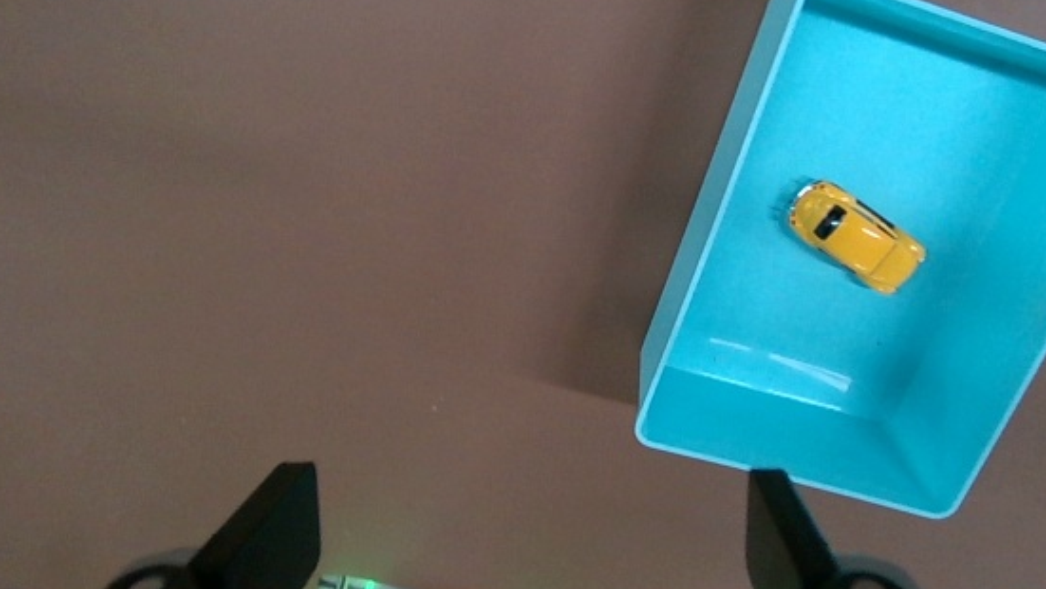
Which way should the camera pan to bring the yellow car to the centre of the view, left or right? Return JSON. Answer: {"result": "right"}
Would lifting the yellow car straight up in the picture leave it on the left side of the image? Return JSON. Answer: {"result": "no"}
